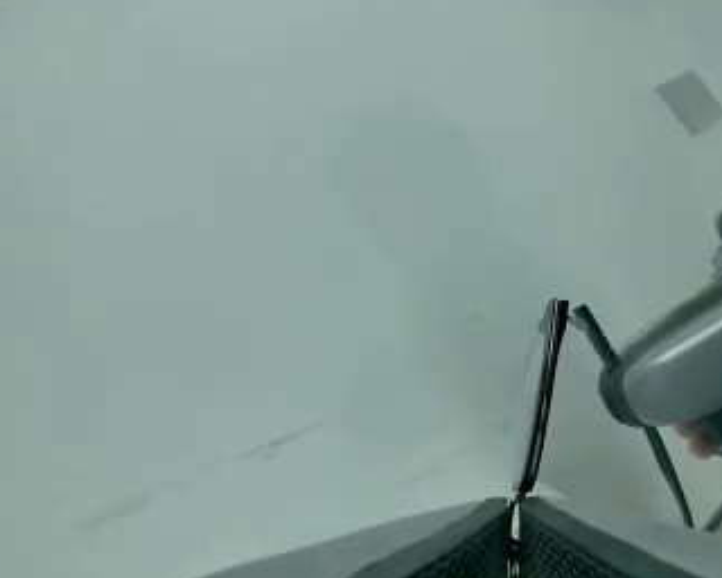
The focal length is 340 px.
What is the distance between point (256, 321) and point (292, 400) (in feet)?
0.414

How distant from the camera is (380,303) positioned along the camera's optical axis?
56.0cm

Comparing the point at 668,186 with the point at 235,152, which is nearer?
the point at 235,152

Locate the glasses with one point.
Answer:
(542, 393)

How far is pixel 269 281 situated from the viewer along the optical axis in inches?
21.31

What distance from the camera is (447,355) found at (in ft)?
1.846

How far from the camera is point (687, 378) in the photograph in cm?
6.4

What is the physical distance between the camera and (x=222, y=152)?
1.817 feet

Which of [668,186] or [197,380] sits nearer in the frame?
[197,380]

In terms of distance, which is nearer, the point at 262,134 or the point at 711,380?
the point at 711,380

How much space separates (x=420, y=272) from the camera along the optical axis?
57.5 cm

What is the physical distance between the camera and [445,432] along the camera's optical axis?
543 millimetres

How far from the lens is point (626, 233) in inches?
26.14

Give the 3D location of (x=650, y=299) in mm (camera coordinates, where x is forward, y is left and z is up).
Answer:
(653, -720, -7)

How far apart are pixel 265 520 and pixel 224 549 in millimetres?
86

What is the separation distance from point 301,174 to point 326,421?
0.381 meters

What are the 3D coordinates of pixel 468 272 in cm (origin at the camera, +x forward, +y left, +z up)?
(58.8, -18.5, 3.3)

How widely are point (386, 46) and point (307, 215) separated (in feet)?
1.228
